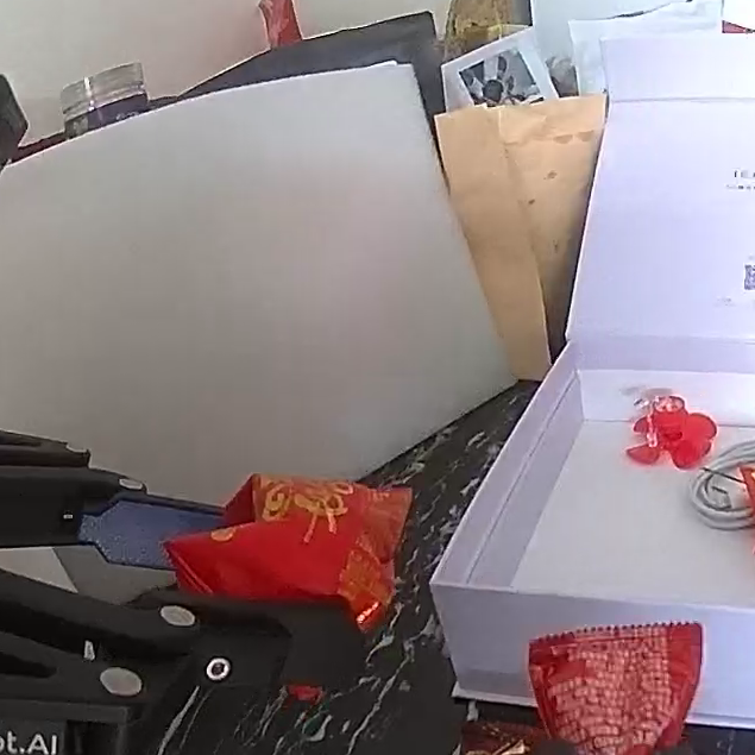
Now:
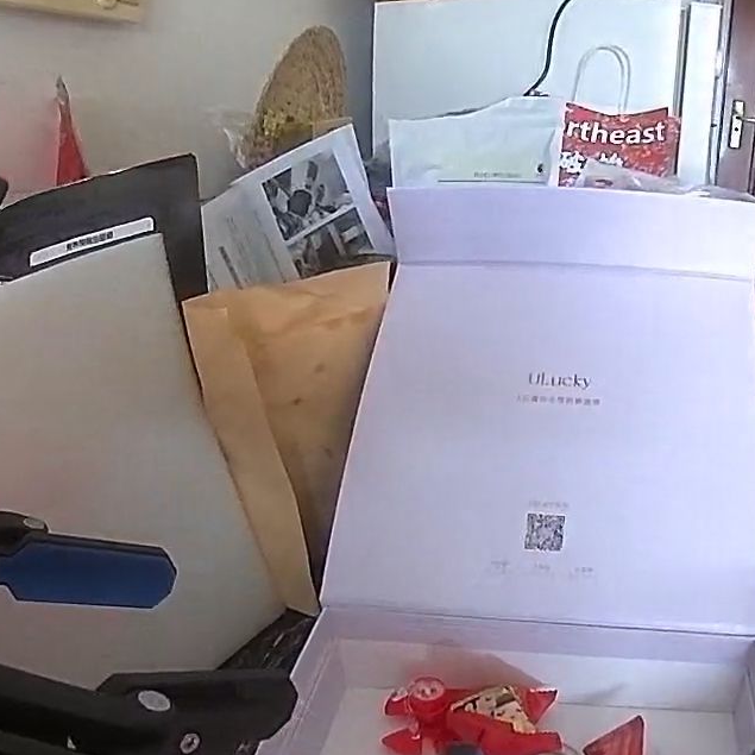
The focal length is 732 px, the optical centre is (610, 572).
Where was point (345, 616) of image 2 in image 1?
[587, 346]
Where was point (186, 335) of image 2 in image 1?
[436, 142]
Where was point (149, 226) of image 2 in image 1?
[394, 64]
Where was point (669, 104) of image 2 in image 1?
out of view
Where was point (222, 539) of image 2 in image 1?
[467, 309]
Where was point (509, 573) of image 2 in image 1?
[733, 307]
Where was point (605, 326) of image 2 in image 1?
out of view
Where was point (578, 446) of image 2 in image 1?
out of view
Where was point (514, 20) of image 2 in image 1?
out of view
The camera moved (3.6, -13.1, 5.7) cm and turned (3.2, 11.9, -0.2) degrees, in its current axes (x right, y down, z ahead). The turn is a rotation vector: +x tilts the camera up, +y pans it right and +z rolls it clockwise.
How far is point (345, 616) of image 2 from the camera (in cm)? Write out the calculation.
In image 1: (587, 346)
Lens distortion: too large to triangulate
Depth by eye ~ 35.4 cm
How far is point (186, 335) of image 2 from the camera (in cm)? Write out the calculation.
In image 1: (436, 142)
Lens distortion: too large to triangulate
Depth by eye ~ 34.4 cm
